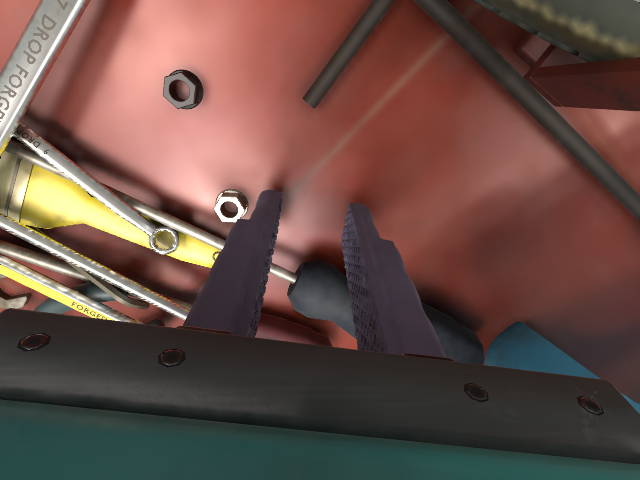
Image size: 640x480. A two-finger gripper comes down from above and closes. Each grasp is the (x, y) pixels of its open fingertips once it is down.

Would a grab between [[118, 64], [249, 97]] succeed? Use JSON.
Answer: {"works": true}

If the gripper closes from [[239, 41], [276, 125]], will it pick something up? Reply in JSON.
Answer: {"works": false, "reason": "misses"}

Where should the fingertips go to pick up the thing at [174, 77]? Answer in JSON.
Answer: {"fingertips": [[172, 45], [197, 129]]}

